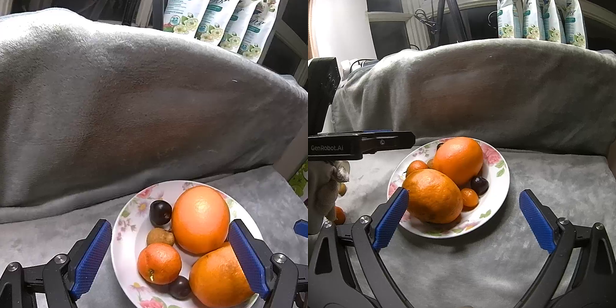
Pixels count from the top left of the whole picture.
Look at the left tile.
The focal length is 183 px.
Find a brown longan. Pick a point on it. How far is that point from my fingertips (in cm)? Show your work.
Where the fingertips would meet: at (169, 220), depth ≈ 13.1 cm
Brown longan: at (159, 237), depth ≈ 17.8 cm
Ahead = object depth - fingertip depth = 17.8 - 13.1 = 4.7 cm
Right of the fingertips ≈ -1.1 cm
Down from the fingertips ≈ 3.1 cm
Total distance = √(ahead² + right² + down²) = √(4.7² + (-1.1)² + 3.1²) = 5.7 cm
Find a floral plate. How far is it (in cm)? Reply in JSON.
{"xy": [126, 242], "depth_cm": 16.9}
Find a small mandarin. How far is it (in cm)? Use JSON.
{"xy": [159, 263], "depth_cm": 14.4}
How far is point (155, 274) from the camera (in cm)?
14.2
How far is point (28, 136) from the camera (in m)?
0.121
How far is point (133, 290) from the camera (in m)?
0.133
